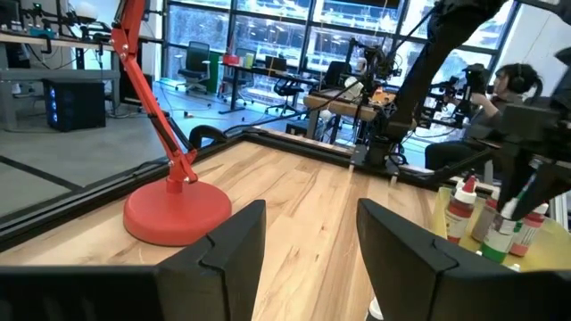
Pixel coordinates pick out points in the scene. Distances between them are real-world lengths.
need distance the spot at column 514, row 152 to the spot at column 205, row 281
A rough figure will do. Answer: 42 centimetres.
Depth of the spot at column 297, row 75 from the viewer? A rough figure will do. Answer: 408 centimetres.
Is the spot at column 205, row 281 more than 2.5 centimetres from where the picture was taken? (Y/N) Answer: Y.
